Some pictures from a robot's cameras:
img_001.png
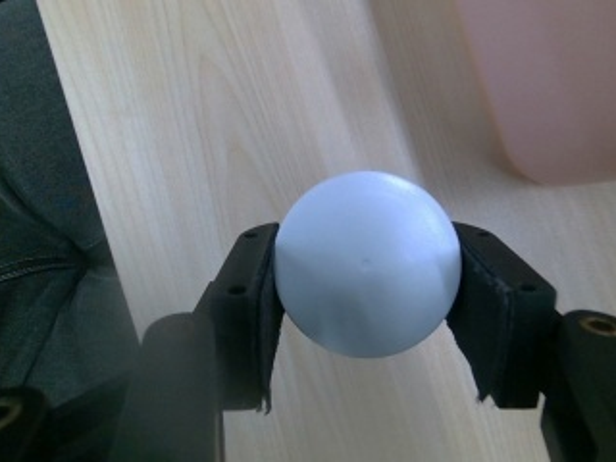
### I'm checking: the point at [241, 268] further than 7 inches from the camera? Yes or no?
no

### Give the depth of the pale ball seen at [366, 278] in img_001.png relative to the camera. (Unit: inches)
Maybe 3.1 inches.

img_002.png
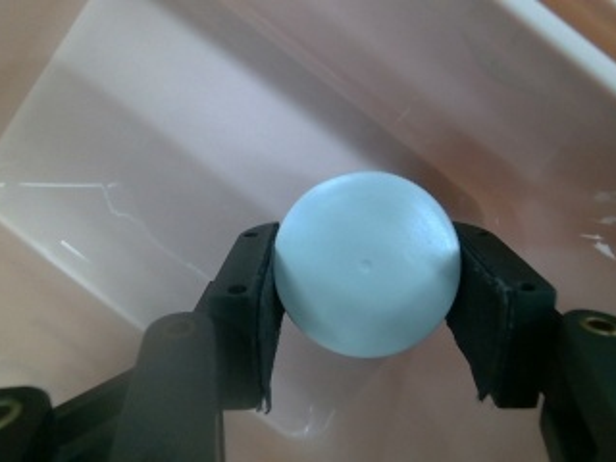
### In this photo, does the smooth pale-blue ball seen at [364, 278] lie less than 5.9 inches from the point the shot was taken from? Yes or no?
yes

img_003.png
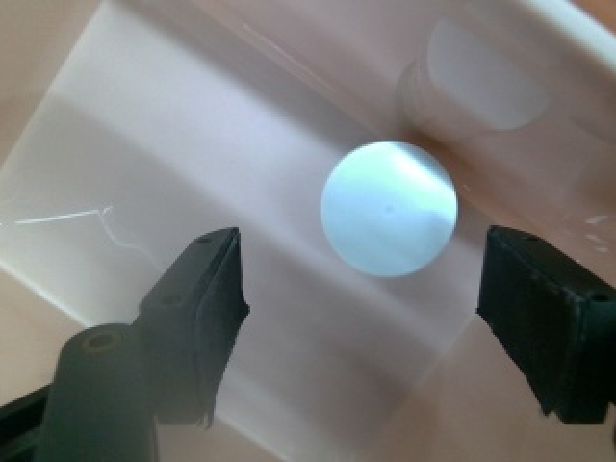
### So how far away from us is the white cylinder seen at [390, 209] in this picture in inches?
4.8 inches.

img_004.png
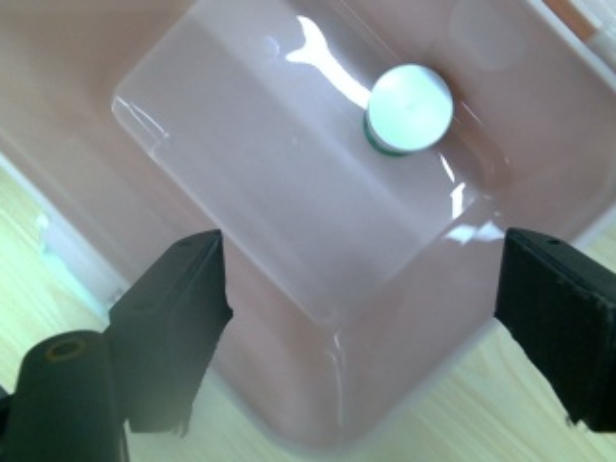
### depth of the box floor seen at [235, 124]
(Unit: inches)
The depth is 10.2 inches.

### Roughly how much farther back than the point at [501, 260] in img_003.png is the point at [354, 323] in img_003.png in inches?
Around 3.6 inches deeper.

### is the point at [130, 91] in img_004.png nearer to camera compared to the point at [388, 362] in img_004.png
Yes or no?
no

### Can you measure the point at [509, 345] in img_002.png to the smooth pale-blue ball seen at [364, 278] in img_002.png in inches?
Just about 1.1 inches.

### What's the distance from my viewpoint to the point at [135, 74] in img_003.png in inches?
Its depth is about 7.0 inches.

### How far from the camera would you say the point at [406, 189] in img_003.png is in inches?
Close to 4.8 inches.

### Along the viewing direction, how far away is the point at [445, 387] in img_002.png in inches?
About 7.7 inches from the camera.

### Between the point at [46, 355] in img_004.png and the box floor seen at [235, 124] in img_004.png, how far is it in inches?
About 8.3 inches apart.

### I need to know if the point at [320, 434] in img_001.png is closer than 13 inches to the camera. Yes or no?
yes

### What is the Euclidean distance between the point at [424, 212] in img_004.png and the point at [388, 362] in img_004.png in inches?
It's about 4.4 inches.

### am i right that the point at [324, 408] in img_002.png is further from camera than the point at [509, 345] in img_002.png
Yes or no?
yes

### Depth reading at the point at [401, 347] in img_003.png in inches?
Maybe 7.2 inches.

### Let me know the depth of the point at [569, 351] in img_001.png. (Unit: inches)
The depth is 2.4 inches.

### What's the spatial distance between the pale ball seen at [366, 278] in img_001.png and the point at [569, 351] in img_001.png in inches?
About 1.4 inches, straight-line.

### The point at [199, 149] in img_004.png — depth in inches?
I'd estimate 10.3 inches.

